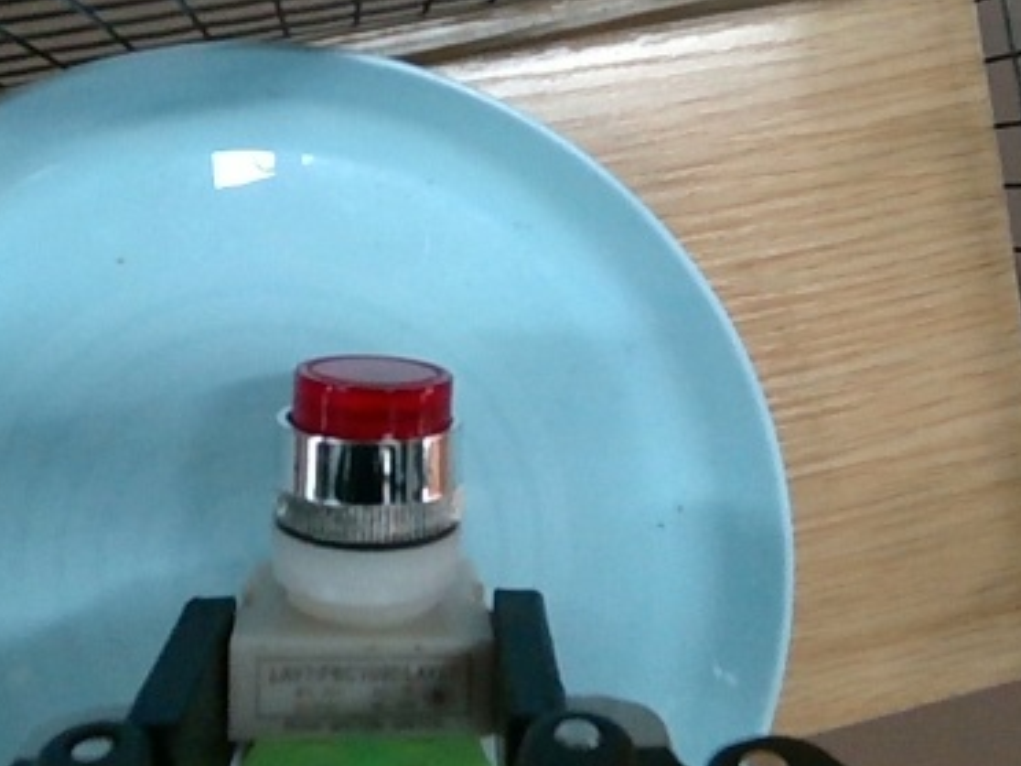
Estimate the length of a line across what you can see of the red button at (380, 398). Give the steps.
Physical size: about 2.2 cm
Opposite edges: (295, 398), (451, 398)
Apparent size = 451 - 295 = 156 px
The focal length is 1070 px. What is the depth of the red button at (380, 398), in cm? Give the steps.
Depth = focal length * physical size / apparent size = 1070 * 2.2 / 156 = 15.1 cm
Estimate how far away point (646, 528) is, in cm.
20.0
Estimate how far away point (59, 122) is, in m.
0.17
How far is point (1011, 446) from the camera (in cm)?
21.3
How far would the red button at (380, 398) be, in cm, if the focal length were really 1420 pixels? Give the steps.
Depth = focal length * physical size / apparent size = 1420 * 2.2 / 156 = 20.0 cm
